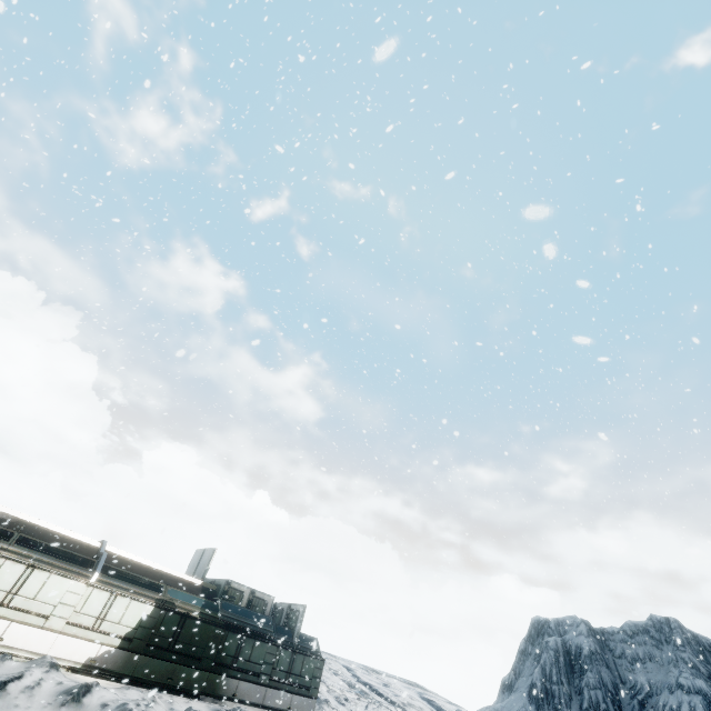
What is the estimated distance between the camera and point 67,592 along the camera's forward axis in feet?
50.6

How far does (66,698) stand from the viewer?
38.0 ft

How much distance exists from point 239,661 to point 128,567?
25.4 feet

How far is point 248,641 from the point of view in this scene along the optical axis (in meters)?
19.4

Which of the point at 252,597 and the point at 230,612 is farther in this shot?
the point at 252,597

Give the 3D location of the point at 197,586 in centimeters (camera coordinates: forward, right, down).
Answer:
(2114, -941, 1371)

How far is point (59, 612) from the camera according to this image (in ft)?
49.4

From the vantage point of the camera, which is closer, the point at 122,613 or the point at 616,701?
the point at 122,613

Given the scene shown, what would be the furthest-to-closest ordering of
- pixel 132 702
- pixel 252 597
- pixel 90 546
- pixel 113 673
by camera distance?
pixel 252 597, pixel 90 546, pixel 113 673, pixel 132 702

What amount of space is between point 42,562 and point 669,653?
40.2m

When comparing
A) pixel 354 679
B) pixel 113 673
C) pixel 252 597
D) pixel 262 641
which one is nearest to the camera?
pixel 113 673

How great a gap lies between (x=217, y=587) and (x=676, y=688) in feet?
92.3

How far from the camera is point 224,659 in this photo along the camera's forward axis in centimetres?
1841

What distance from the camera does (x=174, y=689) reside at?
16625 mm

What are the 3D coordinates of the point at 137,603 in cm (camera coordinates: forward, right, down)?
(1688, -1036, 1179)

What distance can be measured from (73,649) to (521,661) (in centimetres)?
3442

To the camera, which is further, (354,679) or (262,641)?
(354,679)

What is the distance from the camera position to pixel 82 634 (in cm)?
1527

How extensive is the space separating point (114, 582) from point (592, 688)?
31511mm

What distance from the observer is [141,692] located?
14477 mm

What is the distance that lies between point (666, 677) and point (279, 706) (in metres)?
26.2

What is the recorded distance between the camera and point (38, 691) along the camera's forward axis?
452 inches

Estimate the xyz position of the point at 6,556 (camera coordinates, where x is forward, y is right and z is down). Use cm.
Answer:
(1465, -1440, 826)
